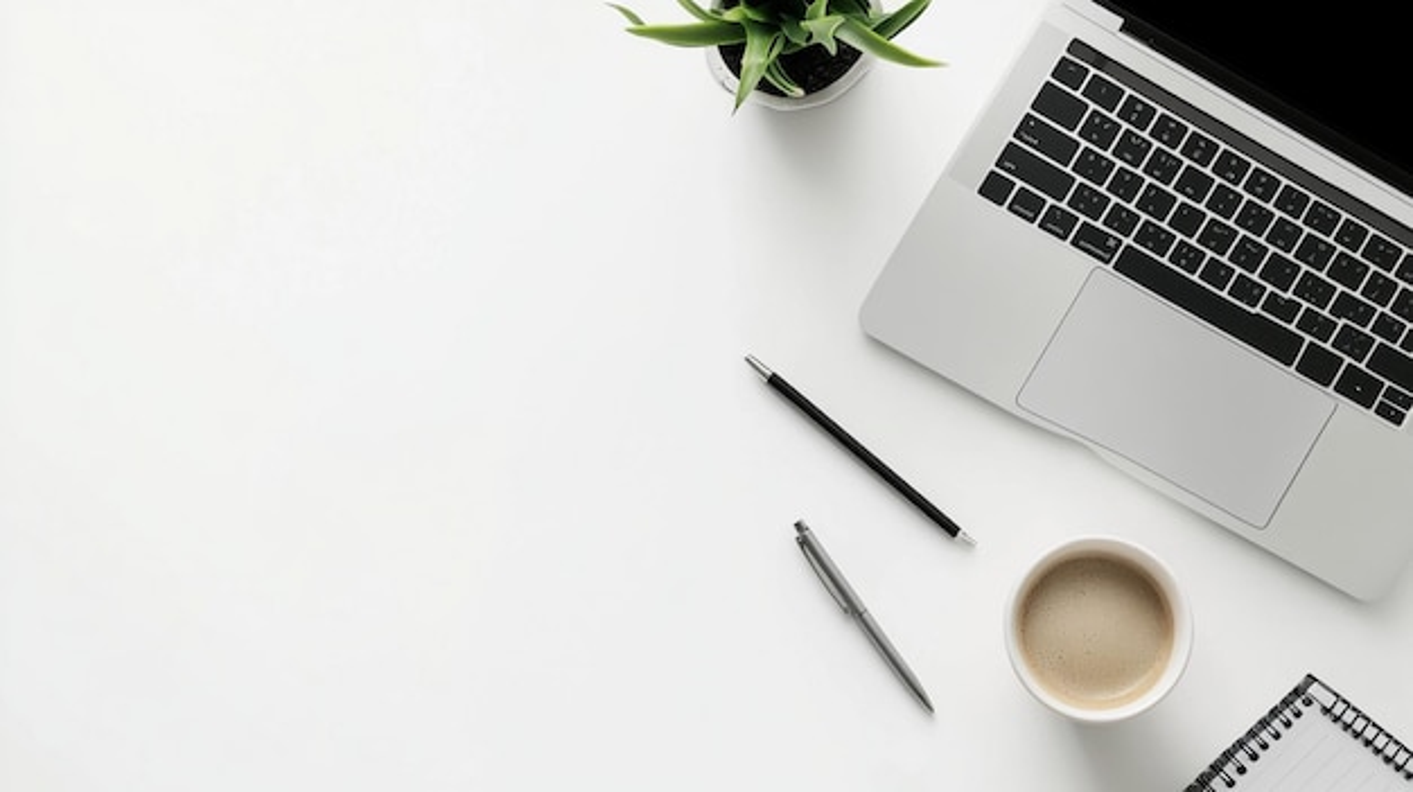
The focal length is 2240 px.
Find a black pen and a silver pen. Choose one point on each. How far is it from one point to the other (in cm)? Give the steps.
Black pen: pixel (858, 450), depth ≈ 107.3 cm
Silver pen: pixel (856, 608), depth ≈ 106.9 cm
Difference in the image plane ≈ 7.5 cm
Depth difference = 107.3 − 106.9 = 0.4 cm
Distance = √(difference in the image plane² + depth difference²) = √(7.5² + 0.4²) = 7.5 cm
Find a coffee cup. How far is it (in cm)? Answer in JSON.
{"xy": [1098, 630], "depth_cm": 104.3}
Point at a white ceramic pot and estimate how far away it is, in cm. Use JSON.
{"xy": [788, 102], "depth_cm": 105.2}
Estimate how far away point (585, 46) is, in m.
1.092
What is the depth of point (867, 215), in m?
1.085
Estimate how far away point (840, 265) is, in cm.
108.6
